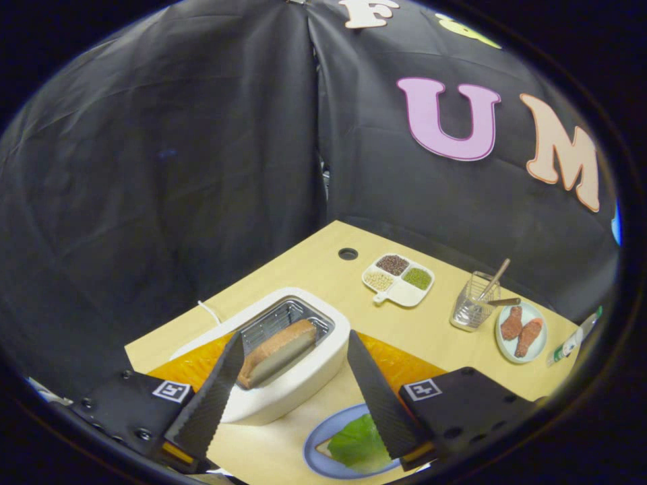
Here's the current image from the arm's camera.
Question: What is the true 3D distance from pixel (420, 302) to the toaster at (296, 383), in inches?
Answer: 14.8 inches

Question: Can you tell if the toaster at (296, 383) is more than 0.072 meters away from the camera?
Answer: yes

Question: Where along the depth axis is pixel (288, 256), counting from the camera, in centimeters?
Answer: 61.2 centimeters

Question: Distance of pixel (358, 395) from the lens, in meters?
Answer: 0.277 meters

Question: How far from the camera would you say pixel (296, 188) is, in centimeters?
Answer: 79.8 centimeters

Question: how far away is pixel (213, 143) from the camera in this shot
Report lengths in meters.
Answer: 0.513 meters

